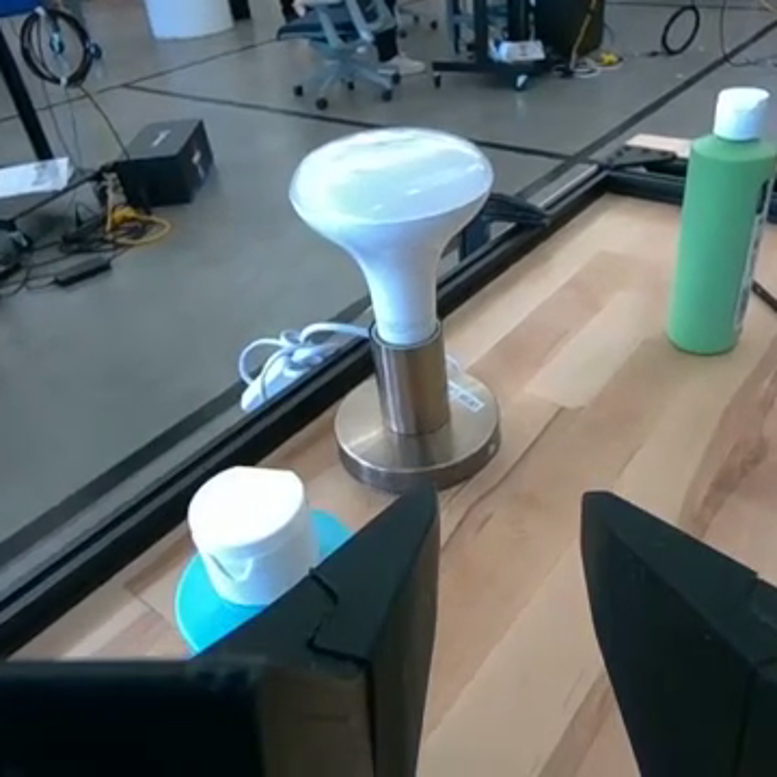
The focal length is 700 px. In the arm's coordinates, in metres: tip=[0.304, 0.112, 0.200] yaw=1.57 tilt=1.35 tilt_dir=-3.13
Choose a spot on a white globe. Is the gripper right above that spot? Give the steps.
White globe: pixel (391, 193)
Going straight down, the gripper lands: below the image
Gap right in the image ≈ -0.036 m
Gap up in the image ≈ 0.220 m
Image right, in the arm's axes = (cos(yaw), sin(yaw)) = (cos(1.57), sin(1.57)) = (0.001, 1.000)
Image up, in the arm's axes = (-sin(yaw), cos(yaw)) = (-1.000, 0.001)
Move = gap right · image right + gap up · image up = -0.036 · (0.001, 1.000) + 0.220 · (-1.000, 0.001) = (-0.220, -0.036) m
Goal = tip + move = (0.304, 0.112) + (-0.220, -0.036) = (0.084, 0.076) m
Distance to move = √((-0.220)² + (-0.036)²) = 0.223 m
Lined up (within 0.02 m)? 0.223 ≥ 0.02, so no
